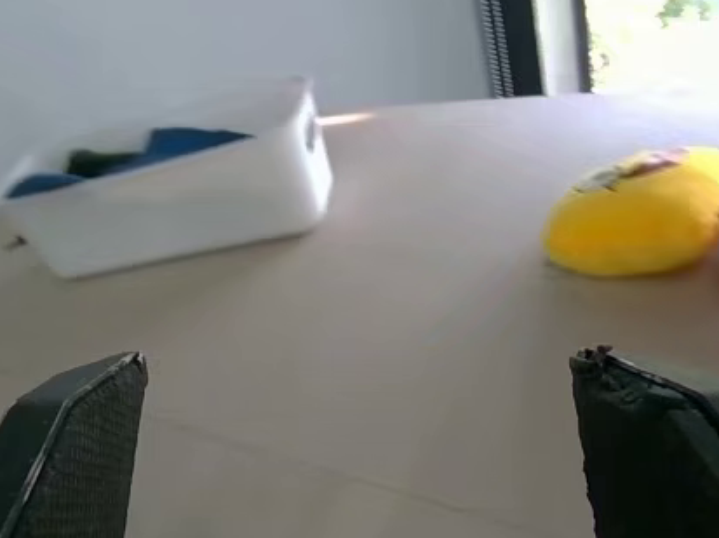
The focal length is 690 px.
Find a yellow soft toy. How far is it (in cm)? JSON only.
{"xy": [650, 213], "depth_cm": 33.8}
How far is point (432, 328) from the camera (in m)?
0.391
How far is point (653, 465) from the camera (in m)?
0.075
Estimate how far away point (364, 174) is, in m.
0.548
